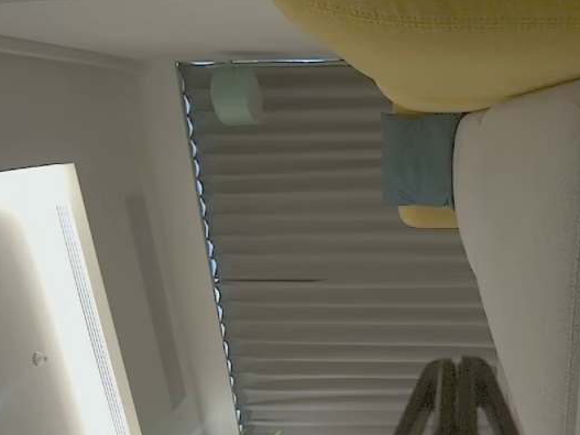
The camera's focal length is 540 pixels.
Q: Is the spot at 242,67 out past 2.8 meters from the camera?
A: Yes.
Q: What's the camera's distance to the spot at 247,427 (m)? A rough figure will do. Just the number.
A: 4.4
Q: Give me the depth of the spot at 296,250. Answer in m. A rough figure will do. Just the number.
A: 4.0
